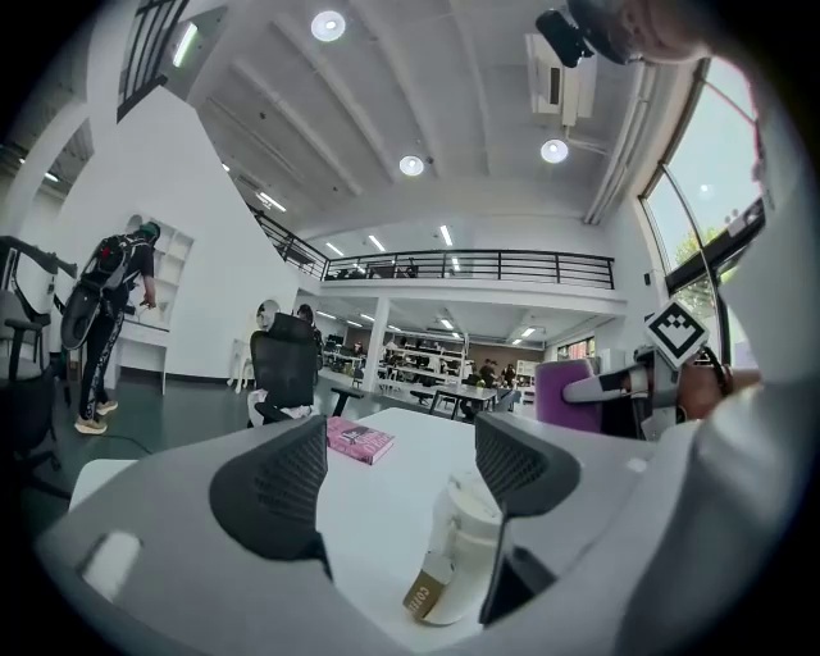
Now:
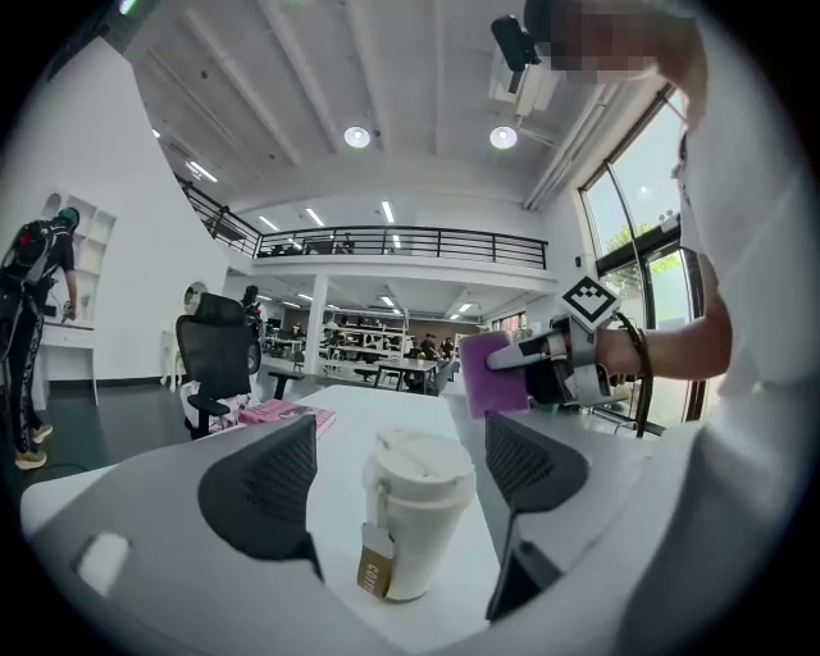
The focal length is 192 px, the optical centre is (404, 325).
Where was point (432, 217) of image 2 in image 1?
[491, 238]
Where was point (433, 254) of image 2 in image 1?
[494, 276]
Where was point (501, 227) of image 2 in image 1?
[563, 245]
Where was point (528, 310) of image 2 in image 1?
[597, 335]
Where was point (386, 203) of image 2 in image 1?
[444, 227]
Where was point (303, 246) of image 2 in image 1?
[366, 271]
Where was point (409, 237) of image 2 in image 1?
[468, 260]
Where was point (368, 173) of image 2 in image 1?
[425, 200]
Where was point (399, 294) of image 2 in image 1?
[458, 317]
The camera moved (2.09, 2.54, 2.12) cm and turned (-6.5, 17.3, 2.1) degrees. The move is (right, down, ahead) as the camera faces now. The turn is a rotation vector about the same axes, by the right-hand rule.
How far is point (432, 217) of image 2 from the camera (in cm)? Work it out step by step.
Same point in image 1: (491, 238)
Lens distortion: too large to triangulate
Depth ≈ 449.4 cm
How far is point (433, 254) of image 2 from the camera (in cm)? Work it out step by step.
Same point in image 1: (494, 276)
Lens distortion: small
Corrected for the turn = (494, 276) rotated by (6.5, -17.3, -2.1) degrees = (430, 255)
Disparity in x = 430 − 433 = -3 px, too small to triangulate
Depth ≈ 433.8 cm
